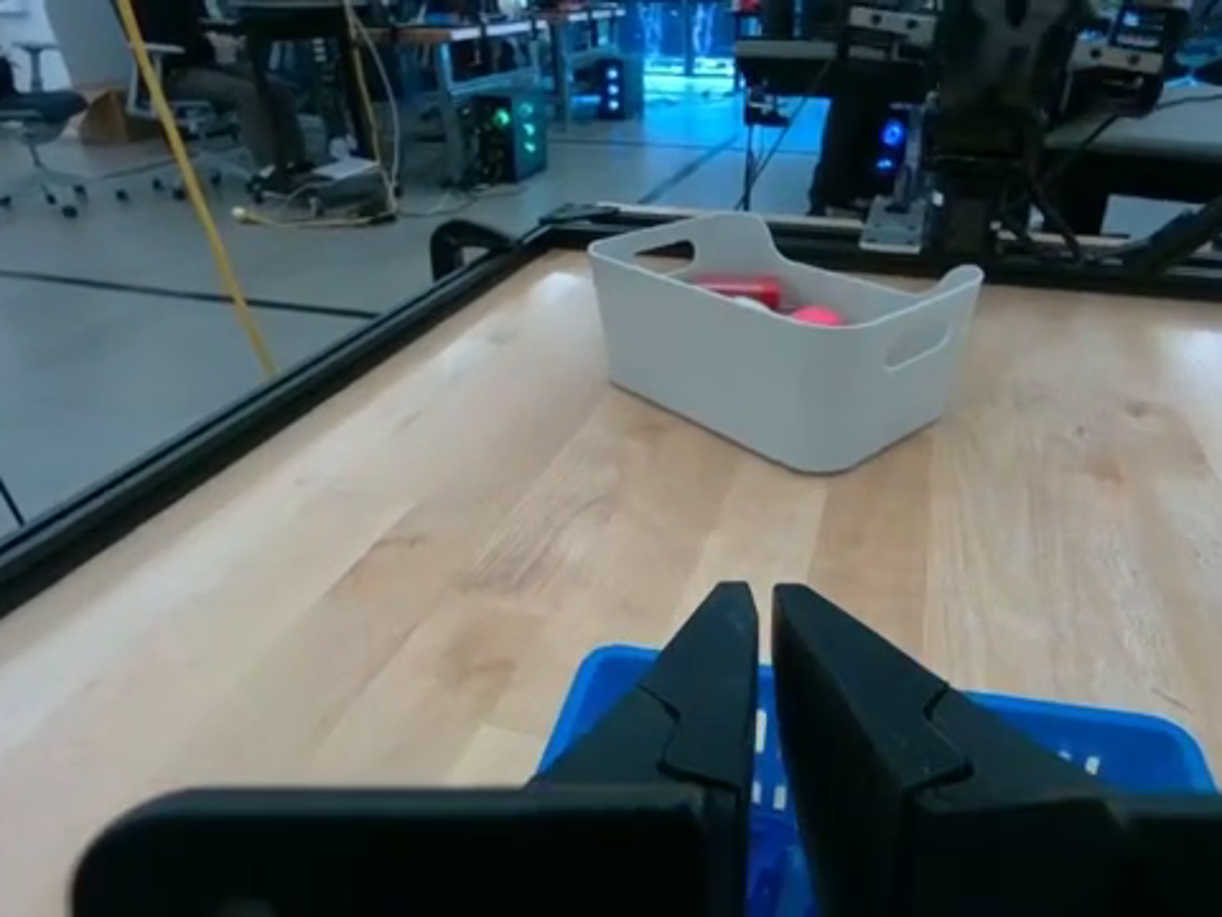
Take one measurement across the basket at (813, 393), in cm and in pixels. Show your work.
Real span ≈ 20.3 cm
Edge pixels: (598, 301), (952, 384)
Span in the image = √((952 − 598)² + (384 − 301)²) = 364 px
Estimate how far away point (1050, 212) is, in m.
0.657
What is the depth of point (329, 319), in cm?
299.9
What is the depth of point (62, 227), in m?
4.100
